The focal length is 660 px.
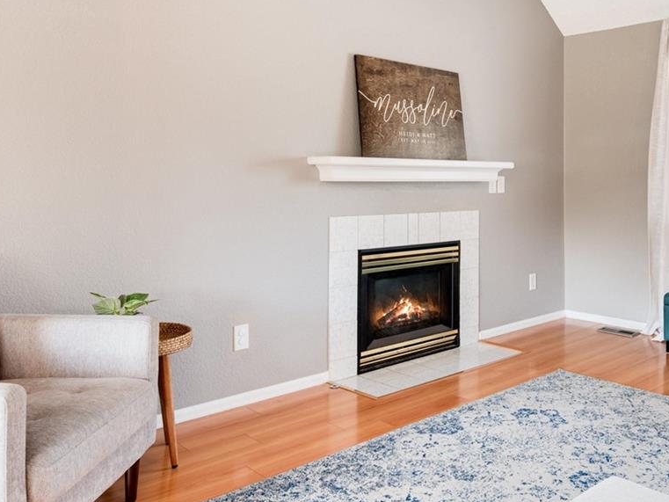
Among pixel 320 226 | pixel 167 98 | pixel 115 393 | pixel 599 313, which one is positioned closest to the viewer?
pixel 115 393

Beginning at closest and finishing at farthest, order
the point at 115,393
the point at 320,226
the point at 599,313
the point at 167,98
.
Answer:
the point at 115,393 < the point at 167,98 < the point at 320,226 < the point at 599,313

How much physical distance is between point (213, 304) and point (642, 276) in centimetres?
320

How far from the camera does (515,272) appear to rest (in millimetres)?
4893

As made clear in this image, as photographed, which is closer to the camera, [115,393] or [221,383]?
[115,393]

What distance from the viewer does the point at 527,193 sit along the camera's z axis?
4920 millimetres

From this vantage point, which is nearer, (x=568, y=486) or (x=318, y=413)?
(x=568, y=486)

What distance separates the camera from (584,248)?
514 centimetres

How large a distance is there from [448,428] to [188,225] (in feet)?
5.05

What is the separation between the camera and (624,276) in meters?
4.88

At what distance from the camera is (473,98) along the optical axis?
14.6ft

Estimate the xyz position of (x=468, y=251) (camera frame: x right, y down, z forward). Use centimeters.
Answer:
(93, -1, 449)

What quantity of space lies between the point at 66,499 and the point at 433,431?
61.2 inches

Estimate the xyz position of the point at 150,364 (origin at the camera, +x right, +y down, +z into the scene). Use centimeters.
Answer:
(-63, 39, 252)

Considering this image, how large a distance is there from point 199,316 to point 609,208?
325cm

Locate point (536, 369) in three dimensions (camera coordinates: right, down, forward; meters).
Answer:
(1.23, 0.71, 3.96)

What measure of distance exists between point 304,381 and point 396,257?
3.01ft

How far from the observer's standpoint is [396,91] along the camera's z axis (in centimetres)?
395

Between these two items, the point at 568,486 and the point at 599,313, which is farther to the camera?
the point at 599,313

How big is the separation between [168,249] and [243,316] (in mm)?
542

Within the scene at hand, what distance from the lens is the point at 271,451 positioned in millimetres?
2967

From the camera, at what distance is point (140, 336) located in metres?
2.50

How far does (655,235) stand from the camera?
454cm
